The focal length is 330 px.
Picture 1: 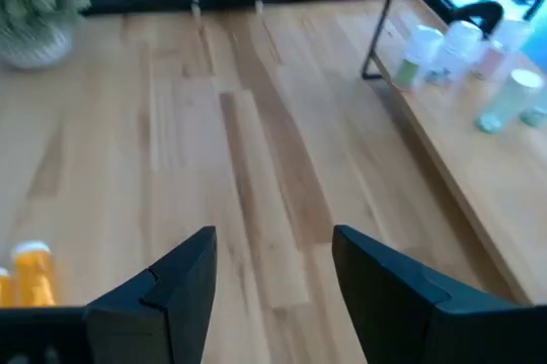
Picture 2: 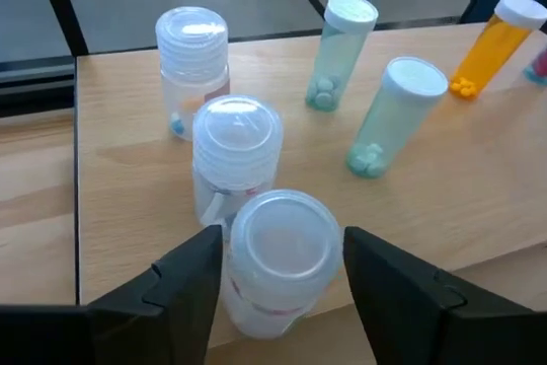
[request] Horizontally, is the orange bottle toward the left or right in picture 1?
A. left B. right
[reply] A.
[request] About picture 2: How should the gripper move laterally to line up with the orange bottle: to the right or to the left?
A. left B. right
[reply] B.
